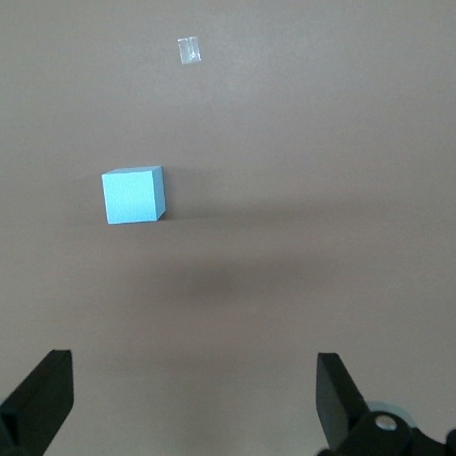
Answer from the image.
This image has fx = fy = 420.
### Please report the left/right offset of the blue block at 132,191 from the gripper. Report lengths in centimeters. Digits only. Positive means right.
-9.7

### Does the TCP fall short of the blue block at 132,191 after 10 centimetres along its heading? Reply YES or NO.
YES

